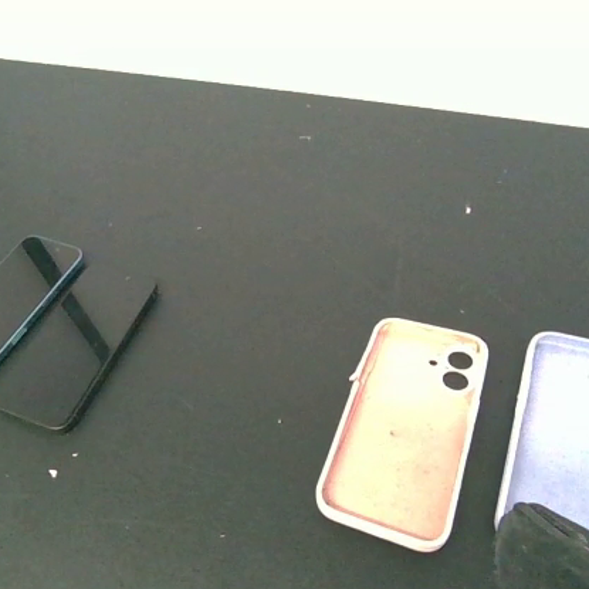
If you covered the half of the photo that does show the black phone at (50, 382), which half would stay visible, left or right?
right

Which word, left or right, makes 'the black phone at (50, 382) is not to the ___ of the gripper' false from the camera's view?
left

